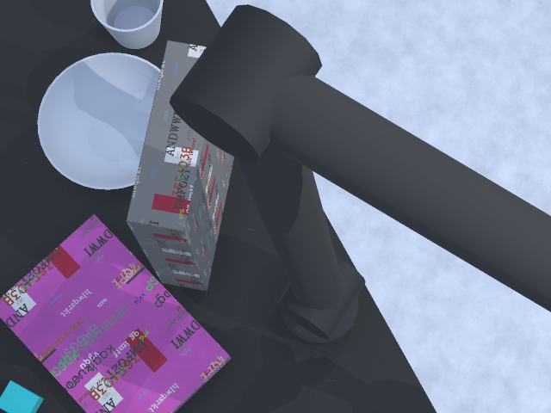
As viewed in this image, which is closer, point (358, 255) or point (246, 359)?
point (246, 359)

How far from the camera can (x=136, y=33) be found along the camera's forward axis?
1.319 m

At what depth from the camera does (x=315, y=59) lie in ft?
2.294

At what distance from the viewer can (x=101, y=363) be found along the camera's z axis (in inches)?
49.34

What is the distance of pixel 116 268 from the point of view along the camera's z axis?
128.3cm

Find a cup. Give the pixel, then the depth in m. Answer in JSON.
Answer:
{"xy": [130, 19], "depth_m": 1.393}

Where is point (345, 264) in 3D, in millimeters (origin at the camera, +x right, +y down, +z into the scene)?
(77, 64, 1177)

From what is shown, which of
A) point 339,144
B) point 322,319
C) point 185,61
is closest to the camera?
point 339,144

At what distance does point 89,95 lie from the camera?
4.440ft

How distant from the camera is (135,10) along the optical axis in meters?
1.396

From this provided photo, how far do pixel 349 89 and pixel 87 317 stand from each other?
1221 millimetres

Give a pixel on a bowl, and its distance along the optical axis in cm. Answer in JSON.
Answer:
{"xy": [98, 119], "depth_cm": 135.7}

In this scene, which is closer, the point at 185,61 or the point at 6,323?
the point at 185,61

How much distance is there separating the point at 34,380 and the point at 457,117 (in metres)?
1.328

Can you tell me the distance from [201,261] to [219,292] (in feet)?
0.373

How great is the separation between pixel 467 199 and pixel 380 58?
1731mm

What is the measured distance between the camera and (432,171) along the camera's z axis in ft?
2.238

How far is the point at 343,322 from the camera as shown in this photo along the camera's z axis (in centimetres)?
125.5

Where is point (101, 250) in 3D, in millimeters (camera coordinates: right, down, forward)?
(-210, 53, 1289)
